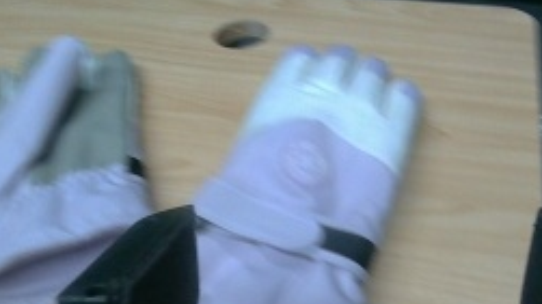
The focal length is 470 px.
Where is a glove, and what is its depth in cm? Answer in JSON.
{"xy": [294, 203], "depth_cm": 24.1}
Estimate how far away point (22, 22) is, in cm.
45.7
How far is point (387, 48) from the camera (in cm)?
39.1
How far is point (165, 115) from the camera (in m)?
0.35
